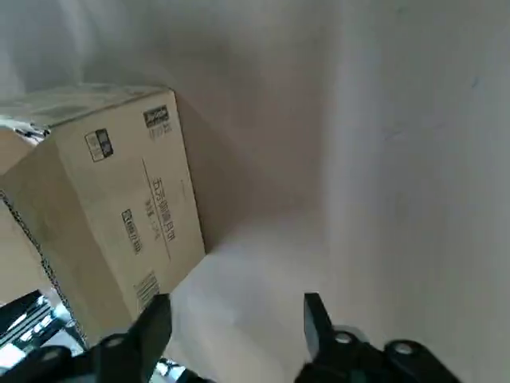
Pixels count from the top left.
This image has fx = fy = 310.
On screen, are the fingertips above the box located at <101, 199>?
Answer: No.
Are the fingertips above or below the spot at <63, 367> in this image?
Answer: In the image, the fingertips are above the spot at <63, 367>.
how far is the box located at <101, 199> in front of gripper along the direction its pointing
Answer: Projected onto the approach axis, the distance from the fingertips to the box located at <101, 199> comes to 24.1 cm.
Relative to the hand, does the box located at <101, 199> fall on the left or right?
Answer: Aligning the TCP with the box located at <101, 199> requires a shift to the left.
